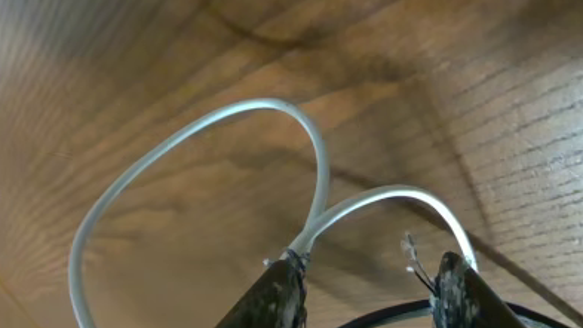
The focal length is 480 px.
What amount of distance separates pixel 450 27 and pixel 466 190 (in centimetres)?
5.1

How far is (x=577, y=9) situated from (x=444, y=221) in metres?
0.080

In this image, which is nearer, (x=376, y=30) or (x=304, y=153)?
(x=376, y=30)

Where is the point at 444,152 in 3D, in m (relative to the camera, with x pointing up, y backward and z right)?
(0.004, -0.140, 0.046)

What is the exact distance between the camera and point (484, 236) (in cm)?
14.8

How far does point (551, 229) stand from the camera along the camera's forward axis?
130 mm

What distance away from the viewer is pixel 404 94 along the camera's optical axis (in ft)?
0.454

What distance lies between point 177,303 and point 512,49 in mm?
309

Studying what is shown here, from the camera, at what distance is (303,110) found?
0.170 m

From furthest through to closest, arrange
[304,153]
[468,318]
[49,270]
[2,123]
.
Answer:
[49,270], [2,123], [304,153], [468,318]

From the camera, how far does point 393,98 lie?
0.466 ft

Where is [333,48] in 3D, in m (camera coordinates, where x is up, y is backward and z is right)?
(0.036, -0.146, 0.013)

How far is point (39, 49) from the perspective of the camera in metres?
0.282

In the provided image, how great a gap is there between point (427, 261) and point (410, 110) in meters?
0.061

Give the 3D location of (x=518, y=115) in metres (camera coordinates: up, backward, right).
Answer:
(0.013, -0.118, 0.059)

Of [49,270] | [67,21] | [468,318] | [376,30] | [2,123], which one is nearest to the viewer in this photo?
[468,318]

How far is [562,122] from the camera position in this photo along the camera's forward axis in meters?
0.112

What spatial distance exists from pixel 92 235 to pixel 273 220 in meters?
0.229

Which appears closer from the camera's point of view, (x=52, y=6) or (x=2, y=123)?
(x=52, y=6)

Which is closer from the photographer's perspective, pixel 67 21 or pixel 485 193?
pixel 485 193

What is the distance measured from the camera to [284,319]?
0.085 metres

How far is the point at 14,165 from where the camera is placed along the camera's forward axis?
43.0 centimetres

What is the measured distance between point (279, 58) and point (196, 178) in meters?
0.101
